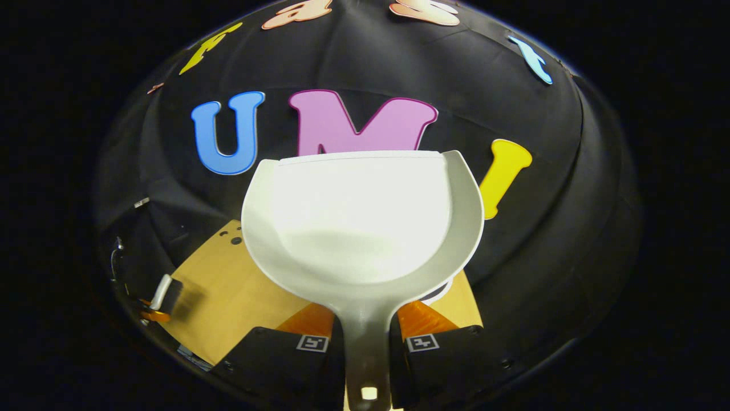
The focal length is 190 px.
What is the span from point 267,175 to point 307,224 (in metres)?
0.071

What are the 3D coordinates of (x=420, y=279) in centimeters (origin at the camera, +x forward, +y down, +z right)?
(12.1, 5.8, 4.0)

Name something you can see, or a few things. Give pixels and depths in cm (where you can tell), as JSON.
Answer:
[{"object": "white dustpan", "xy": [359, 222], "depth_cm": 16.0}, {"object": "table", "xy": [239, 291]}, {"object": "broom", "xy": [166, 291]}]

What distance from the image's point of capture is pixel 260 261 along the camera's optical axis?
0.109 metres

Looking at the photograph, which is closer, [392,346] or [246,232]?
[392,346]

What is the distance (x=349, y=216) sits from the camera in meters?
0.162

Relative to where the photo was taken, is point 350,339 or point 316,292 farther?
point 316,292

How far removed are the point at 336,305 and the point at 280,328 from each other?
1.66 inches

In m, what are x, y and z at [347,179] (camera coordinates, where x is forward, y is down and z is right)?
(0.169, -0.033, -0.017)

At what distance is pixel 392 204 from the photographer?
0.534 feet

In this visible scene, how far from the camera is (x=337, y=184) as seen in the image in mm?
169

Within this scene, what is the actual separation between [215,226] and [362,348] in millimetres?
653

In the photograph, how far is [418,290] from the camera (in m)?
0.110

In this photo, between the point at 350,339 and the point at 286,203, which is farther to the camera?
the point at 286,203

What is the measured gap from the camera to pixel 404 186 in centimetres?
16.6

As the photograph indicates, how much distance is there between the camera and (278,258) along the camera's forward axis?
13.0 centimetres

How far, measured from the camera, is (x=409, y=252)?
0.479ft

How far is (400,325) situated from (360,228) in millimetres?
97
